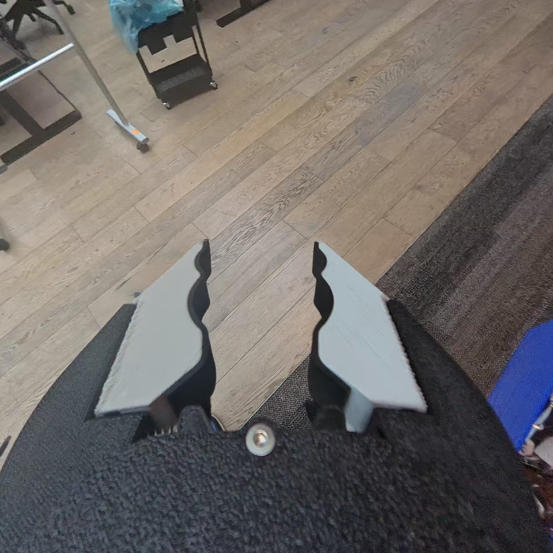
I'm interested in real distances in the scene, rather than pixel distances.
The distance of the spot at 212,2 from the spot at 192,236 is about 2.44 m.
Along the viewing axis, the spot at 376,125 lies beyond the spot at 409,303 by 0.40 m.
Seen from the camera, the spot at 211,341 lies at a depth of 1.04 m.
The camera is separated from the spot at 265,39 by 1.91 m.
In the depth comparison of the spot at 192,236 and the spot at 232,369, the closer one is the spot at 232,369.
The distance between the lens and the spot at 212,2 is 2.25 m.
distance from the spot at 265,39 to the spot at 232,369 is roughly 2.29 m
